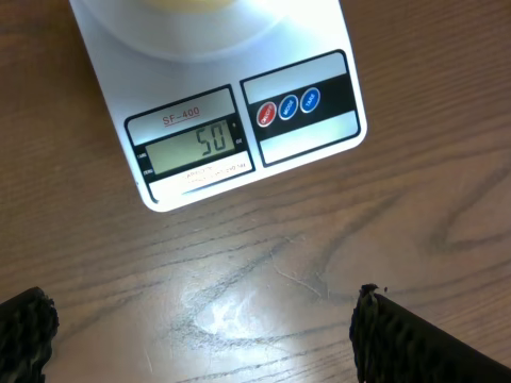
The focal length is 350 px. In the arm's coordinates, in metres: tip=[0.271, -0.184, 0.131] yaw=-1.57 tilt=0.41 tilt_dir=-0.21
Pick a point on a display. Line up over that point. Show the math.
Display: at (205, 142)
Going straight down, the gripper lands at: (186, 229)
Error right in the image: about 0.011 m
Error up in the image: about 0.057 m
Image right, in the arm's axes = (cos(yaw), sin(yaw)) = (cos(-1.57), sin(-1.57)) = (0.001, -1.000)
Image up, in the arm's axes = (-sin(yaw), cos(yaw)) = (1.000, 0.001)
Move = error right * image right + error up * image up = 0.011 * (0.001, -1.000) + 0.057 * (1.000, 0.001) = (0.057, -0.011) m
Goal = tip + move = (0.271, -0.184) + (0.057, -0.011) = (0.328, -0.195) m
Length of the move = sqrt(0.057^2 + (-0.011)^2) = 0.058 m
Lined up to begin with (within 0.02 m)? 0.058 >= 0.02, so no
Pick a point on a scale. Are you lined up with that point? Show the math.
Scale: at (233, 99)
Going straight down, the gripper lands at: (186, 229)
Error right in the image: about 0.027 m
Error up in the image: about 0.082 m
Image right, in the arm's axes = (cos(yaw), sin(yaw)) = (cos(-1.57), sin(-1.57)) = (0.001, -1.000)
Image up, in the arm's axes = (-sin(yaw), cos(yaw)) = (1.000, 0.001)
Move = error right * image right + error up * image up = 0.027 * (0.001, -1.000) + 0.082 * (1.000, 0.001) = (0.082, -0.027) m
Goal = tip + move = (0.271, -0.184) + (0.082, -0.027) = (0.353, -0.211) m
Length of the move = sqrt(0.082^2 + (-0.027)^2) = 0.086 m
Lined up (within 0.02 m)? 0.086 >= 0.02, so no
